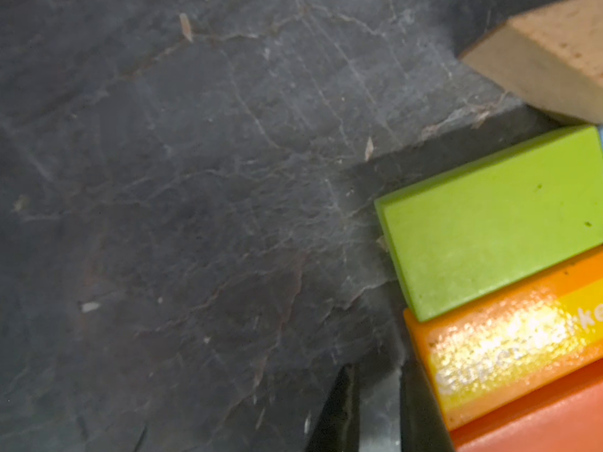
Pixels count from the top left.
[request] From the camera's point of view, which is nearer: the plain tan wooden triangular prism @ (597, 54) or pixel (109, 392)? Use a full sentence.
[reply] Between the plain tan wooden triangular prism @ (597, 54) and pixel (109, 392), the lens is nearest to the plain tan wooden triangular prism @ (597, 54).
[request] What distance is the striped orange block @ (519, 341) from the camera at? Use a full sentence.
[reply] The striped orange block @ (519, 341) has a depth from the camera of 3.5 in.
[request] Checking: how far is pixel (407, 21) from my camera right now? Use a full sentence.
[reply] Relative to the camera, pixel (407, 21) sits at a depth of 3.5 in.
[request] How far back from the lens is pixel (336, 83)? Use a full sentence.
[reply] As far as I can tell, pixel (336, 83) is 3.7 in from the camera.
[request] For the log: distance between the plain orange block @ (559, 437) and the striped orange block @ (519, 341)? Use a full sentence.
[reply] From the plain orange block @ (559, 437) to the striped orange block @ (519, 341) it is 1.2 in.
